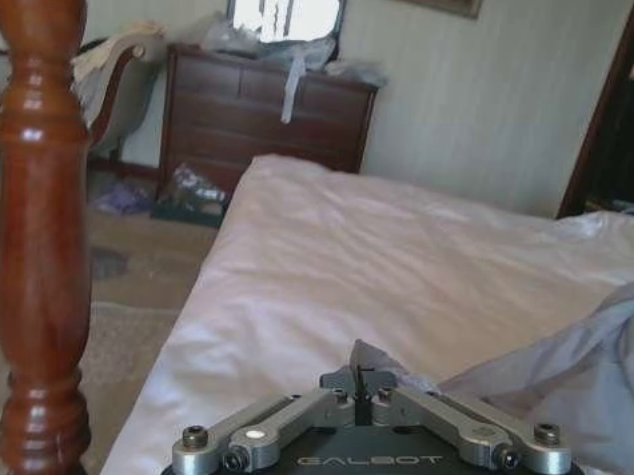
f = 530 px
whether pixel <242, 142> is farther from the viewer than pixel <483, 147>
True or false? False.
Give me the depth of pixel <507, 115>. Give it in metres. No need to be exact. About 3.6 m.
Of pixel <493, 150> and pixel <130, 100>, which lies nearer to the camera? Pixel <130, 100>.
What's the camera depth reading for pixel <362, 35>, in metres? No need to be exact. About 3.4 m.
Could you estimate how far pixel <499, 131> is from the camera, in metres? No need to be exact. About 3.6 m.
What is the distance between pixel <242, 142> and pixel <493, 150>, measured point to point, in metres? No need to be exact. About 1.8 m.
